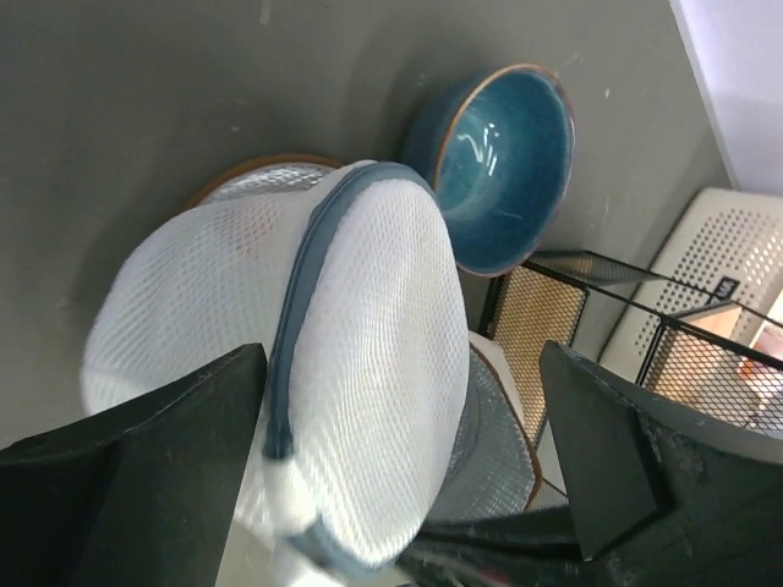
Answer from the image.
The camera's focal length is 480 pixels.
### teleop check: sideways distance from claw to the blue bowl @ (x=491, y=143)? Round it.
Right 3 in.

